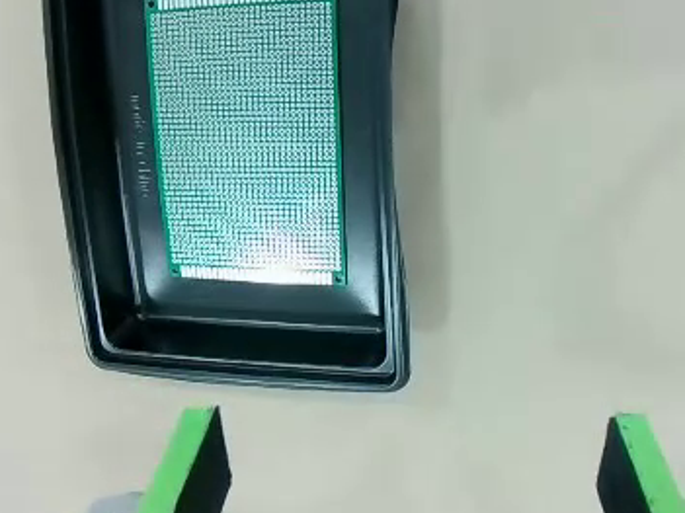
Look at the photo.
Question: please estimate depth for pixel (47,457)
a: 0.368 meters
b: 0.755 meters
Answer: a

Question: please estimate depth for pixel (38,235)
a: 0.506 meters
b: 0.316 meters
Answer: b

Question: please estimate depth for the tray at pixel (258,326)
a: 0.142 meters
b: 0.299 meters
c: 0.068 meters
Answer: b

